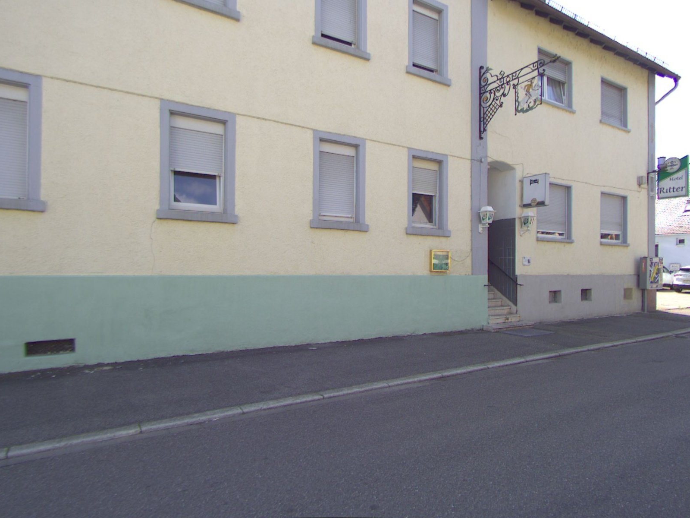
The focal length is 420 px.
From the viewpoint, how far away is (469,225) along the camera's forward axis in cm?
1024

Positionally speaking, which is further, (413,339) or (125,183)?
(413,339)

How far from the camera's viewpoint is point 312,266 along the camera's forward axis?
26.3 feet

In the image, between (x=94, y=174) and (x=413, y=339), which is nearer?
(x=94, y=174)

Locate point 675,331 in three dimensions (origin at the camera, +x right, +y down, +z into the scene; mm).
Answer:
(8108, 1701, 10524)

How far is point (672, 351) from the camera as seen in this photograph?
25.6 ft

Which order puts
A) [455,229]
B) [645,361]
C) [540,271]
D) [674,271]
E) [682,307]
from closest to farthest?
[645,361] < [455,229] < [540,271] < [682,307] < [674,271]

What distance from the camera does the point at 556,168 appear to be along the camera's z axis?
12.2 metres

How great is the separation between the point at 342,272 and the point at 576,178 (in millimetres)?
8598

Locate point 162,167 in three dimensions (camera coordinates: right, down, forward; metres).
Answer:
(-2.87, -1.37, 6.63)

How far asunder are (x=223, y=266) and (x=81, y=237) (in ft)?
6.82

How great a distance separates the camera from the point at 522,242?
11.4m

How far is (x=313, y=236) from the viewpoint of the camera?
316 inches

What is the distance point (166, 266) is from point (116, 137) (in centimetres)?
199

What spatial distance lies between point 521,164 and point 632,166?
6.09m

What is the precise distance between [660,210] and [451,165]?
101 ft

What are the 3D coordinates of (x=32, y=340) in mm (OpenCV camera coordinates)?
(-4372, 1093, 5883)

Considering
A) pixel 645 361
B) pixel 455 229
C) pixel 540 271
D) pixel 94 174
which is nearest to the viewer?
pixel 94 174

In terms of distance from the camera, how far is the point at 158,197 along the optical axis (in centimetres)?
657

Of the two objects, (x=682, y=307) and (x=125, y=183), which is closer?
(x=125, y=183)

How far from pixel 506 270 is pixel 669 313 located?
6223 mm

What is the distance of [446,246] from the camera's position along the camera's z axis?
9.84 m

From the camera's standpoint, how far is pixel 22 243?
5.69 meters
